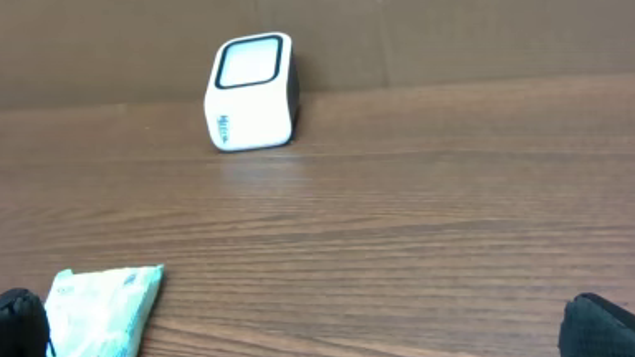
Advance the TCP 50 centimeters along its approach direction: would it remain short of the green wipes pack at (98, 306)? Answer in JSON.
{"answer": false}

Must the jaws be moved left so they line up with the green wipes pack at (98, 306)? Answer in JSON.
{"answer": true}

